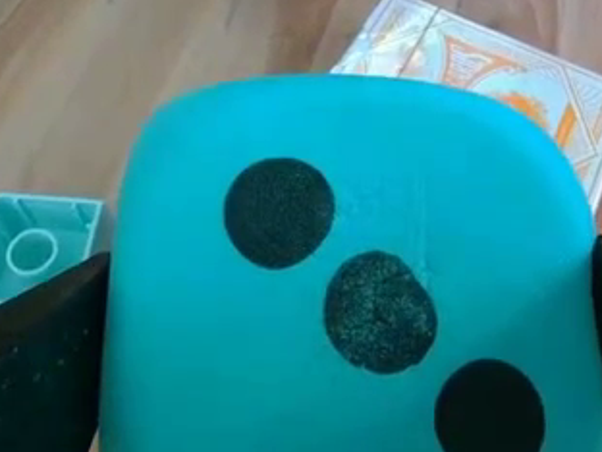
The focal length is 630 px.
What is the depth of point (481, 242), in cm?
9.7
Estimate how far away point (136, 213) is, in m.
0.10
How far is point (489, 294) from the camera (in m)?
0.10
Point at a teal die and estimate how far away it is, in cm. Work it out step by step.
Pixel: (350, 346)
Endpoints: (109, 302), (591, 302)
Apparent size = 591 - 109 = 482 px
Real size ≈ 7.3 cm
Distance = focal length * real size / apparent size = 630 * 7.3 / 482 = 9.5 cm
